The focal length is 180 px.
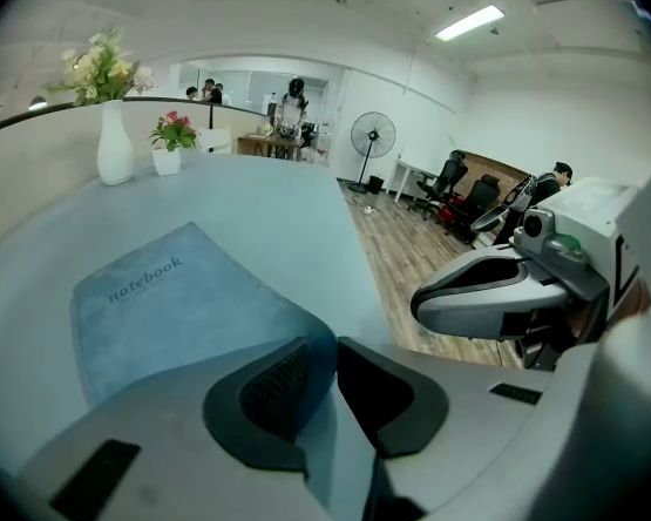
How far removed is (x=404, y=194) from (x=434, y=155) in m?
1.11

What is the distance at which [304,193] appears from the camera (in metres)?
0.36

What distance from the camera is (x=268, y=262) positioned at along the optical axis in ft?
0.59

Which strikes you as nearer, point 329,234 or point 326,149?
point 329,234

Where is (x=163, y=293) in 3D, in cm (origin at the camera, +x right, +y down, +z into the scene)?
(-12.7, 2.8, 11.0)

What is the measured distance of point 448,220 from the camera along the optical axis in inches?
101.15

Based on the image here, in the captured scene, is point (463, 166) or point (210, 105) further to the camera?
point (463, 166)

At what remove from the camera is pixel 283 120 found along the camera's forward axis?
210.1 cm

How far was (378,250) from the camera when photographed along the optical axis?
171.2 centimetres

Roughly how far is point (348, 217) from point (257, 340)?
0.25m

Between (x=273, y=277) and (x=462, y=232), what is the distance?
3.31m

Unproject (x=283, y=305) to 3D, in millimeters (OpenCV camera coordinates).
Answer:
(-33, 36, 136)

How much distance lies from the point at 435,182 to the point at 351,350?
3.23m

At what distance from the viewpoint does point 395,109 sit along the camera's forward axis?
2508 millimetres

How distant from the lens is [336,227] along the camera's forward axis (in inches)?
10.62

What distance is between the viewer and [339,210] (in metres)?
0.33

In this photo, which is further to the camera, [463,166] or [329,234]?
[463,166]

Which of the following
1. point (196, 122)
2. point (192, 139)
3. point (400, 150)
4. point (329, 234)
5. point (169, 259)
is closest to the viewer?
point (169, 259)

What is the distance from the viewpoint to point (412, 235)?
2.16m

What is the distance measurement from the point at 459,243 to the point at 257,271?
3.09m

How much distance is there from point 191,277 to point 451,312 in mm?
197

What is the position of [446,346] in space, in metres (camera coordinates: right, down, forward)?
(0.794, 0.576, 0.984)

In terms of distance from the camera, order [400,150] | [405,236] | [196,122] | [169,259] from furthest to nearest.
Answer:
[400,150], [405,236], [196,122], [169,259]
